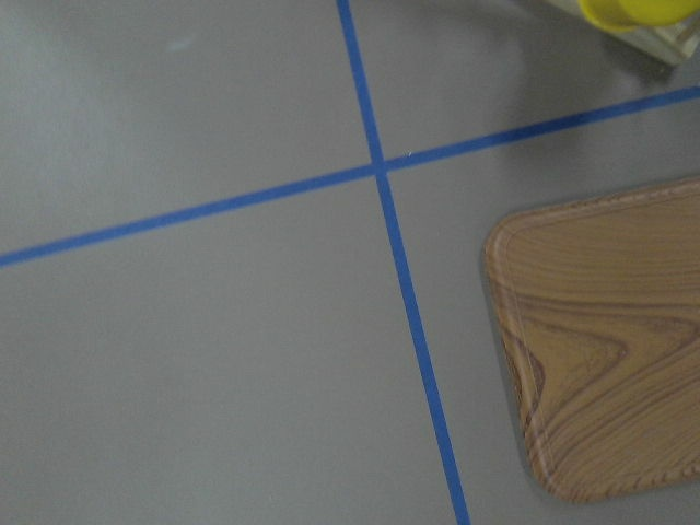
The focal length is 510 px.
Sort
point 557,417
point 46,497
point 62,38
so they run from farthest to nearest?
1. point 62,38
2. point 46,497
3. point 557,417

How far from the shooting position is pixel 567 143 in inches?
16.26

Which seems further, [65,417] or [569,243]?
[65,417]

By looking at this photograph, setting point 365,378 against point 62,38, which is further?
point 62,38

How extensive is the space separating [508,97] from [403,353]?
8.95 inches

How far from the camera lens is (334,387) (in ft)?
1.341

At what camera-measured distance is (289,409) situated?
0.410 meters

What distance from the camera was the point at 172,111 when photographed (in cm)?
43.6

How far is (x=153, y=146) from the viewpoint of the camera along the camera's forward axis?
435 millimetres

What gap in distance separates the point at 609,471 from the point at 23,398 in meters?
0.473

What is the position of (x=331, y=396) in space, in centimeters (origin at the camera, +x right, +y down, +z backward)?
(-1.5, 10.6, -40.8)

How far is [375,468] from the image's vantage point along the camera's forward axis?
402 mm

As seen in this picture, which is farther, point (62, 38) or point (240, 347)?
point (62, 38)

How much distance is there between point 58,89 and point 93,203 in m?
0.109

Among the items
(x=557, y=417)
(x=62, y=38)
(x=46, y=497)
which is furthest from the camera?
(x=62, y=38)

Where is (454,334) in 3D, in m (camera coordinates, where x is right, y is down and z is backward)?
(0.083, 0.056, -0.406)

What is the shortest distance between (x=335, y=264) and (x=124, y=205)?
188mm

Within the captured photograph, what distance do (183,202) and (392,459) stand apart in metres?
0.272

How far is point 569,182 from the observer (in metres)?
0.410

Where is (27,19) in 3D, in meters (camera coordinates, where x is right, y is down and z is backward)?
(-0.289, -0.220, -0.452)

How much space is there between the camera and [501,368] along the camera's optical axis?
402 mm

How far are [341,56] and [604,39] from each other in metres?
0.217

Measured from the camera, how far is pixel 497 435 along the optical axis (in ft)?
1.305
